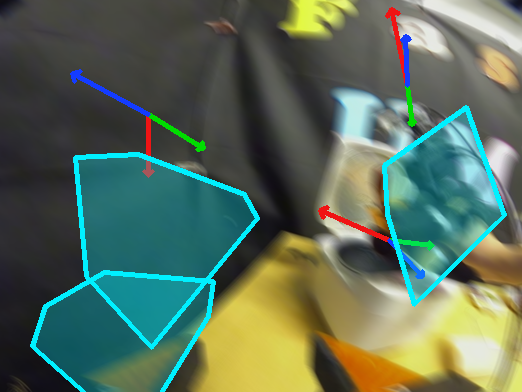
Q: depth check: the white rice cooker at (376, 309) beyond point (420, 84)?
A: nope
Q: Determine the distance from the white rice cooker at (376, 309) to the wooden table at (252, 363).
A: Measured point to point, the white rice cooker at (376, 309) and the wooden table at (252, 363) are 22.0 cm apart.
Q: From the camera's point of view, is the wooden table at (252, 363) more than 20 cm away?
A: yep
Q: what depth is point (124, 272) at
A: Looking through the camera, point (124, 272) is about 69.2 cm away.
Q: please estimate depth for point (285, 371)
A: The camera is separated from point (285, 371) by 29.6 cm.
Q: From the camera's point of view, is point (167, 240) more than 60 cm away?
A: yep
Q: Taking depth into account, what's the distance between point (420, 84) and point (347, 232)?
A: The 3D distance between point (420, 84) and point (347, 232) comes to 72.2 cm.
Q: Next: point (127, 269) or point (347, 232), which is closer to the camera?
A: Checking point (127, 269) against point (347, 232), the one with less depth is point (347, 232).
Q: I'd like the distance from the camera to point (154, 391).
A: The camera sees point (154, 391) at a depth of 6.3 cm.
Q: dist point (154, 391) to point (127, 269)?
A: In the real scene, point (154, 391) and point (127, 269) are separated by 77.5 cm, point to point.
